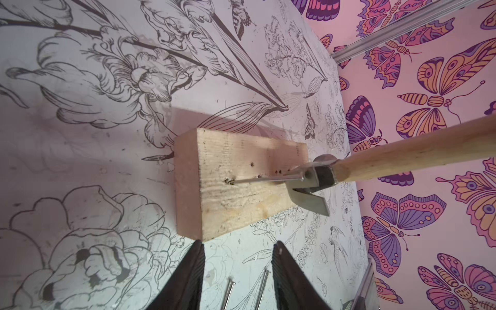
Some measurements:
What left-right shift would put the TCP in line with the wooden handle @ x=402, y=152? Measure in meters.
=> 0.119 meters right or so.
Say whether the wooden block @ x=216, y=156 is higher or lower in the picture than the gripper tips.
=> In the picture, the wooden block @ x=216, y=156 appears higher than the gripper tips.
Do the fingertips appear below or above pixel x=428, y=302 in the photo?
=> In the photo, the fingertips are above pixel x=428, y=302.
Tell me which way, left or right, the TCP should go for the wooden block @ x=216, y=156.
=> Pretty sure it's left.
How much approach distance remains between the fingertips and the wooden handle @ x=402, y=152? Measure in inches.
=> Approximately 2.0 inches.
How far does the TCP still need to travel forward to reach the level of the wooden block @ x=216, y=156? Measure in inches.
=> Roughly 2.4 inches ahead of the tips.
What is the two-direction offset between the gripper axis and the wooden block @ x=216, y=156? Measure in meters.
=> It's 0.019 meters left and 0.021 meters up.
